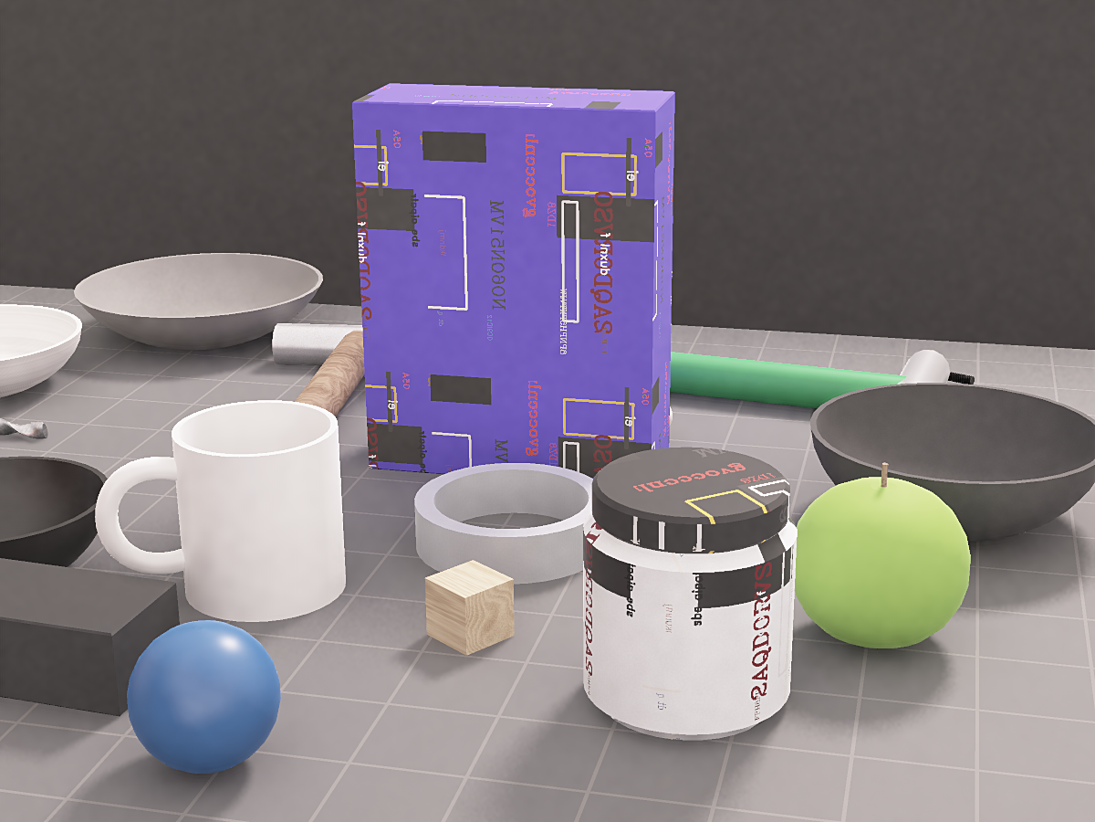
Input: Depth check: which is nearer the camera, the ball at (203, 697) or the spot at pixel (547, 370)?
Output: the ball at (203, 697)
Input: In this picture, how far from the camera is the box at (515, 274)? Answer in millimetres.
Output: 887 mm
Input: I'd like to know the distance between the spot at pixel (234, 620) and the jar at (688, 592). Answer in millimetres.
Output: 233 mm
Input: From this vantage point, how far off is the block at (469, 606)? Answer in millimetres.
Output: 730 mm
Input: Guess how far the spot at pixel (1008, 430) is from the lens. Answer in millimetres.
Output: 912 mm
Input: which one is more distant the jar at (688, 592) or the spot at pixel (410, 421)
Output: the spot at pixel (410, 421)
